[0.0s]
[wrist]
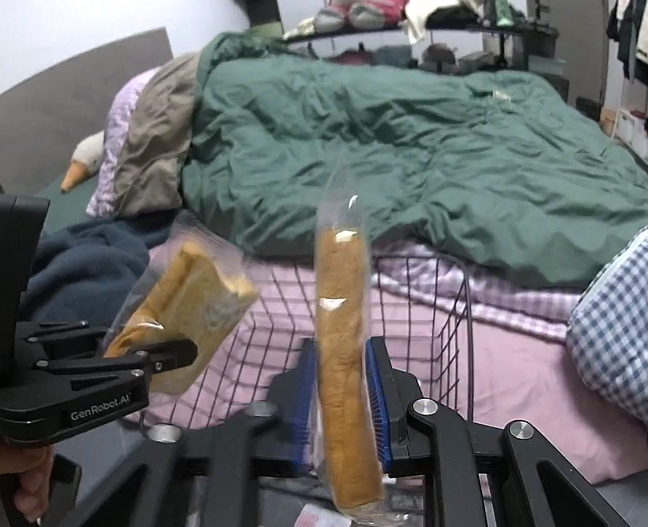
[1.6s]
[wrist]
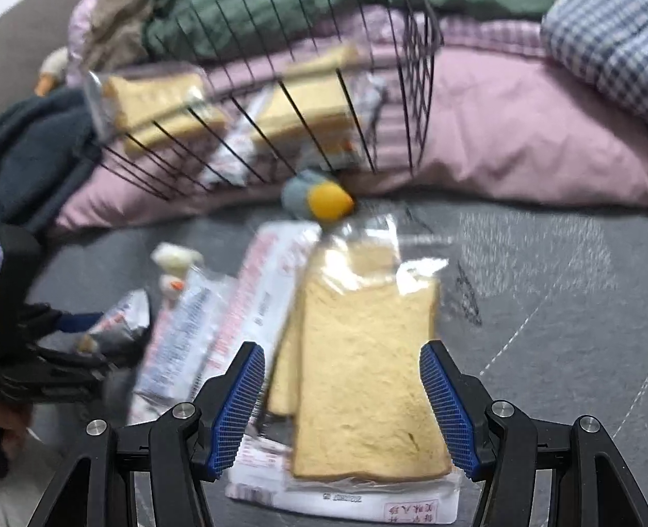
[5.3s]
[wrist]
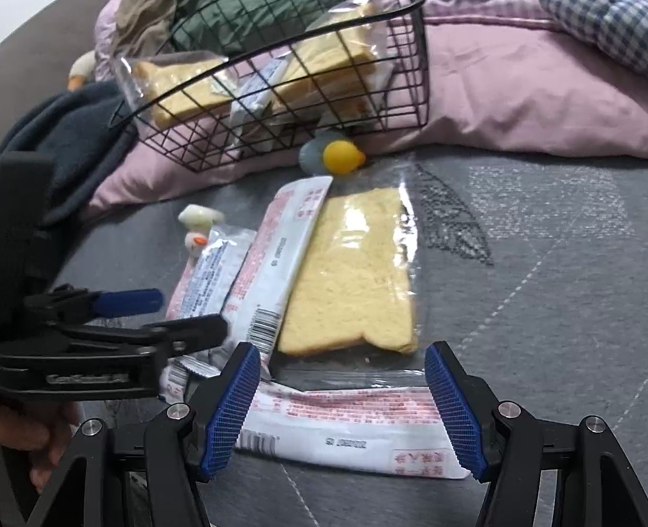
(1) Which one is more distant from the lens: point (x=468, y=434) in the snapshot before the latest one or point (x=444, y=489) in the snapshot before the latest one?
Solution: point (x=444, y=489) in the snapshot before the latest one
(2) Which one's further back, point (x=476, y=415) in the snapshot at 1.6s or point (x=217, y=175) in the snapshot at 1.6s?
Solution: point (x=217, y=175) in the snapshot at 1.6s
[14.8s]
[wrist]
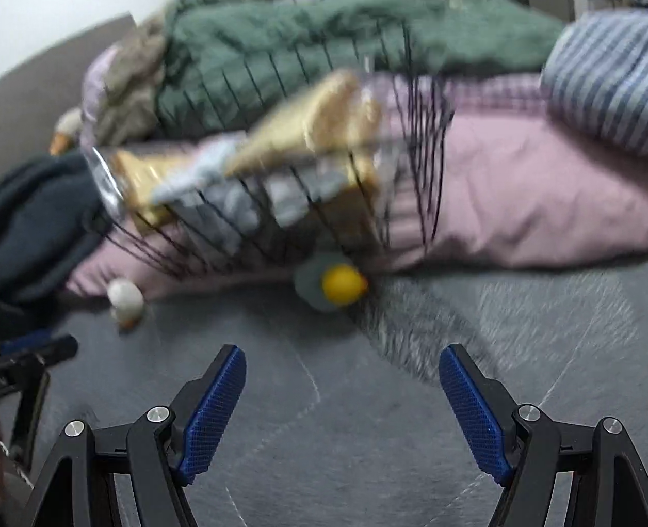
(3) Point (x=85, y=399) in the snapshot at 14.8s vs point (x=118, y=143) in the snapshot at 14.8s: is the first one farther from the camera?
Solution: no
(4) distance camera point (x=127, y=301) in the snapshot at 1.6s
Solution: approx. 0.25 m
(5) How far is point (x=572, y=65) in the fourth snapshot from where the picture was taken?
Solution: approx. 0.19 m
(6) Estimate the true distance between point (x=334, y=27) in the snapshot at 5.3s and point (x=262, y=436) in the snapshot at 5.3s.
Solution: approx. 0.25 m
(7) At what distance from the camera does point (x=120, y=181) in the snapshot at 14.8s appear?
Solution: approx. 0.23 m
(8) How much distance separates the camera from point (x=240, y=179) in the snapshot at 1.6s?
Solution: approx. 0.26 m
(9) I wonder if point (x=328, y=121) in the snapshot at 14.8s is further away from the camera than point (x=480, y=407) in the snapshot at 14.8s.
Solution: yes
